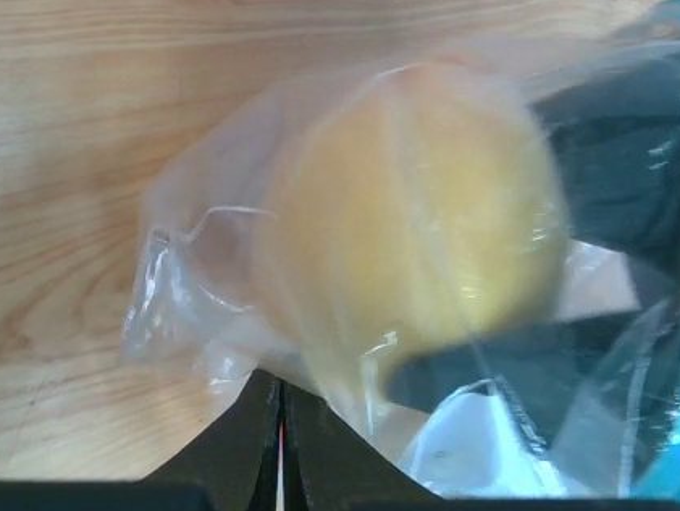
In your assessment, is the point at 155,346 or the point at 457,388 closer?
the point at 457,388

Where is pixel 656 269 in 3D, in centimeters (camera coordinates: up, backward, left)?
(-0.3, -12.9, -6.2)

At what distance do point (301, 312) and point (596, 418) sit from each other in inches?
2.62

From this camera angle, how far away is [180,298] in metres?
0.169

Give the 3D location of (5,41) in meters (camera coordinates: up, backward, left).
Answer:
(0.044, -0.126, 0.069)

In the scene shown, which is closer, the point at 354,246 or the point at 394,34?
the point at 354,246

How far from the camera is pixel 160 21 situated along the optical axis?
15.3 cm

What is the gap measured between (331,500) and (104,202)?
105 mm

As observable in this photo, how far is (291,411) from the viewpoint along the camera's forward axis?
105 millimetres

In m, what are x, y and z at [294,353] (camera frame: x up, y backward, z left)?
(-0.022, -0.138, 0.010)

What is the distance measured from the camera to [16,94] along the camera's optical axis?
0.129 metres

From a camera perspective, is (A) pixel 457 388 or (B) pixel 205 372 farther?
(B) pixel 205 372

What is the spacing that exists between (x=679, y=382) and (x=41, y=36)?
0.149 metres

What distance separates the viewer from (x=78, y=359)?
151 millimetres

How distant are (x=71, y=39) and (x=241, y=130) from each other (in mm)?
53

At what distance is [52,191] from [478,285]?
9.8 cm

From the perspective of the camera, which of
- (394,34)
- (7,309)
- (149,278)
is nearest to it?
(7,309)

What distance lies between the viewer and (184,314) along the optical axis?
0.560ft

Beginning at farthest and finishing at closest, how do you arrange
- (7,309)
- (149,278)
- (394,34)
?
(394,34), (149,278), (7,309)

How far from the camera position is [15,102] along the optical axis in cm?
12.9

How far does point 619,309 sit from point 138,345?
0.116 meters

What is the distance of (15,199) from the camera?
133mm

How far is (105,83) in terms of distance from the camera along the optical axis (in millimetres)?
145
